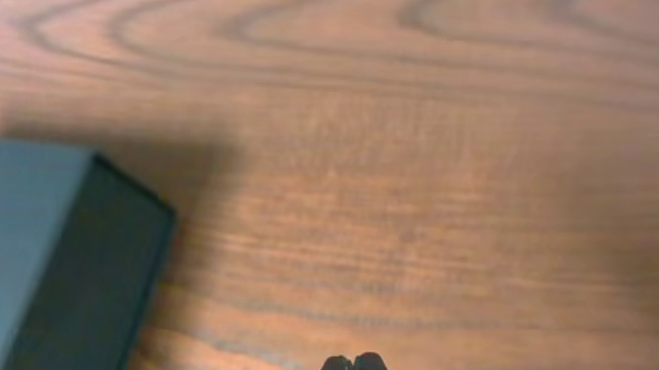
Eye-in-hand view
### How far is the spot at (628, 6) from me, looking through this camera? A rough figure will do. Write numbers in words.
Thirty centimetres.

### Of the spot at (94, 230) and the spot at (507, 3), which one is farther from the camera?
The spot at (507, 3).

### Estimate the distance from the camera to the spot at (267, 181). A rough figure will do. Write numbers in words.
Thirty-one centimetres.

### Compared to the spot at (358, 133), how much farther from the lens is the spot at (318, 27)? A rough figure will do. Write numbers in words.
Five centimetres.

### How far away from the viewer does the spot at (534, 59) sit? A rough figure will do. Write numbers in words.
Thirty centimetres.

